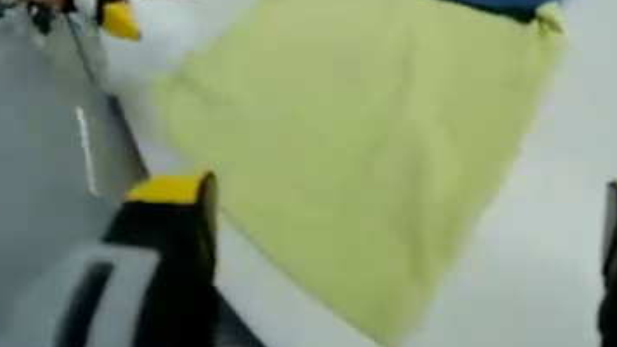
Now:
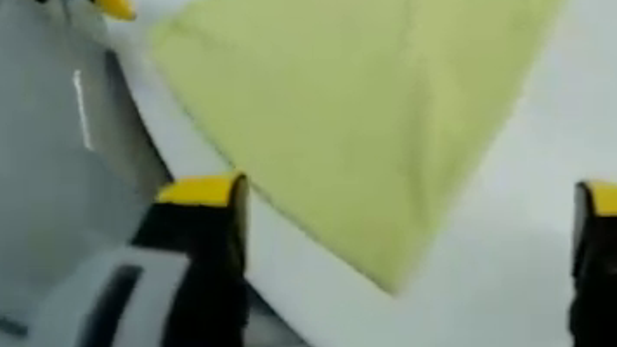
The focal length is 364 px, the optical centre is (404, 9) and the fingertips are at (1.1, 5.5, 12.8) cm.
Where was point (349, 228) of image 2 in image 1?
[345, 284]
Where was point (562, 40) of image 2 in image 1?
[559, 99]
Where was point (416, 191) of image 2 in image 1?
[414, 249]
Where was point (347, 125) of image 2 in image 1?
[344, 185]
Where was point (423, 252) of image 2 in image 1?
[423, 307]
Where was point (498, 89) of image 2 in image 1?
[495, 149]
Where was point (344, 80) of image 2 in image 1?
[342, 140]
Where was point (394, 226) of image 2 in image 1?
[391, 284]
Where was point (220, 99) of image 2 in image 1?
[222, 155]
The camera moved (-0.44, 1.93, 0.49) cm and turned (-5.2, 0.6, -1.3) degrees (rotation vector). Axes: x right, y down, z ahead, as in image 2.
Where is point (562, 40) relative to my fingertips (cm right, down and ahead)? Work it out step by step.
In image 1: (559, 99)
Lens distortion: too large to triangulate
Depth ≈ 20.7 cm
Right of the camera ≈ 9.6 cm
Down from the camera ≈ 1.9 cm
Offset = (right, down, depth) − fingertips = (9.6, 1.9, 20.7) − (1.1, 5.5, 12.8) = (8.5, -3.6, 7.9) cm
Would closing now pinch that exact spot? no
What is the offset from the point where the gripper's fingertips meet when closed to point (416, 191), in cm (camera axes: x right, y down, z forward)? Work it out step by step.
In image 1: (414, 249)
Lens distortion: too large to triangulate
Depth ≈ 15.9 cm
Right of the camera ≈ 0.6 cm
Down from the camera ≈ 8.7 cm
Offset = (right, down, depth) − fingertips = (0.6, 8.7, 15.9) − (1.1, 5.5, 12.8) = (-0.5, 3.2, 3.1) cm
Would closing now pinch that exact spot? no
